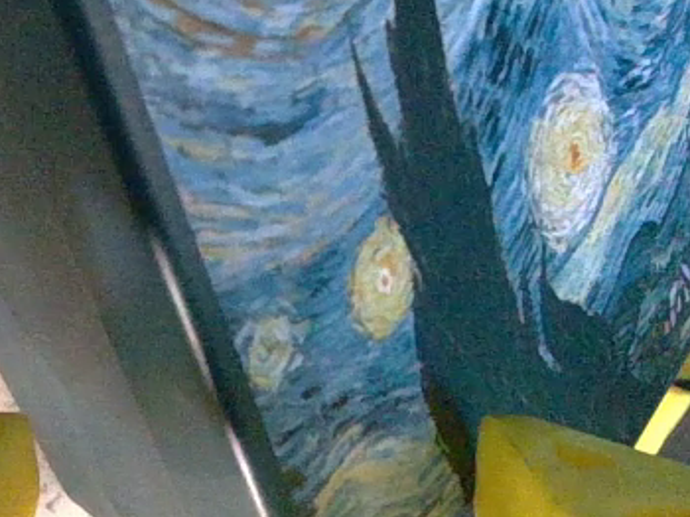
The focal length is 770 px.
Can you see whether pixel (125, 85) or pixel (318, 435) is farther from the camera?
pixel (318, 435)
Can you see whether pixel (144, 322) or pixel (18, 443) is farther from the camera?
pixel (18, 443)
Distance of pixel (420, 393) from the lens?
around 84 mm
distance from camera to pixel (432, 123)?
around 76 mm
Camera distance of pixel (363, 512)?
around 81 mm
